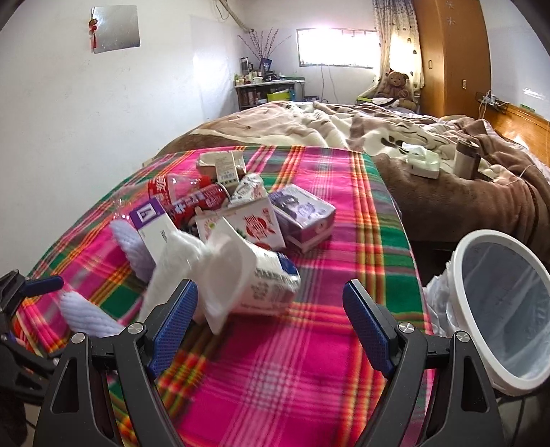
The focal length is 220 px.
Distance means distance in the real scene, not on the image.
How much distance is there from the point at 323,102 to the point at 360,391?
278.7cm

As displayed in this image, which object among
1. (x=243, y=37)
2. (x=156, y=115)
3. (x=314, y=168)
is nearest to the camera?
(x=314, y=168)

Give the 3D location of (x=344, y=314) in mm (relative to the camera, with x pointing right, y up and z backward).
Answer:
(57, -73, -163)

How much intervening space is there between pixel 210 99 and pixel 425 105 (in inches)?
89.50

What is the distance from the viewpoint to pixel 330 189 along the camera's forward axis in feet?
1.06

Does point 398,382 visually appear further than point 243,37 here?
No

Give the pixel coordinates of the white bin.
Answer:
(506,307)

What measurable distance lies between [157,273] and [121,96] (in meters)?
1.49

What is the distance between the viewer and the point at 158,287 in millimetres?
141

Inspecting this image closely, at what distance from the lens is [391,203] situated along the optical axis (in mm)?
292

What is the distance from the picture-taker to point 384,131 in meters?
0.72

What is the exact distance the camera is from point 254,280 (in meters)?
0.12

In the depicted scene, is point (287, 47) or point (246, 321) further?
point (287, 47)

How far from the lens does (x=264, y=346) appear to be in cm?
14.4

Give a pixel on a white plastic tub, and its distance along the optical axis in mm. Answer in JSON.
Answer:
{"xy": [230, 275], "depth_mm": 127}

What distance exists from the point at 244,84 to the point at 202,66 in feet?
2.07

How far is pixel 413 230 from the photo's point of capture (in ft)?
1.66

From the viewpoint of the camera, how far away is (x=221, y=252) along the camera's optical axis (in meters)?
0.14

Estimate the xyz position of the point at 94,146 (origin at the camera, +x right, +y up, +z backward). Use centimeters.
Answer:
(-105.6, 46.1, -91.6)
